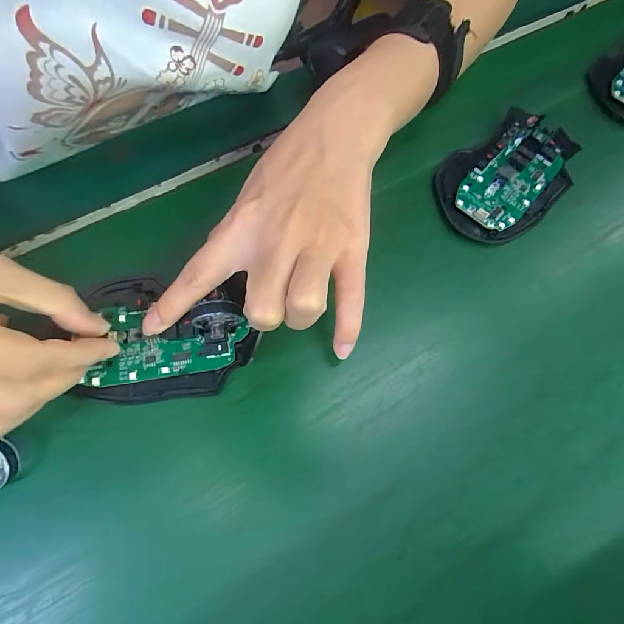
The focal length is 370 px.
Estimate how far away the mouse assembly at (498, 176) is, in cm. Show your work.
Endpoints: (447, 224), (566, 134)
Actual size: about 10.7 cm
Apparent size = sqrt((566 - 447)^2 + (224 - 134)^2) = 149 px
Depth = focal length * actual size / apparent size = 370 * 10.7 / 149 = 26.6 cm
